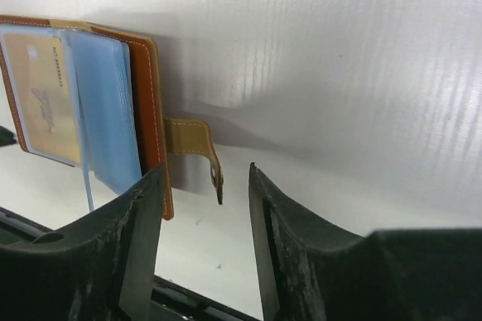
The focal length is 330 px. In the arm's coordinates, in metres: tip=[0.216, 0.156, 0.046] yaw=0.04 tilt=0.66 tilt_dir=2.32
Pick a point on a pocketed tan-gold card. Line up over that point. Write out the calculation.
Pocketed tan-gold card: at (37, 65)
Spot straight below the gripper: (235, 148)
Gap right in the picture: about -0.135 m
Gap up in the picture: about 0.037 m
Picture right, in the arm's axes = (cos(yaw), sin(yaw)) = (cos(0.04), sin(0.04)) = (0.999, 0.040)
Picture up, in the arm's axes = (-sin(yaw), cos(yaw)) = (-0.040, 0.999)
Move = gap right * picture right + gap up * picture up = -0.135 * (0.999, 0.040) + 0.037 * (-0.040, 0.999) = (-0.136, 0.032) m
Target = tip + move = (0.216, 0.156) + (-0.136, 0.032) = (0.080, 0.188) m
Length of the move = sqrt((-0.136)^2 + 0.032^2) = 0.140 m
Lined up before moving (within 0.02 m)? 0.140 >= 0.02, so no
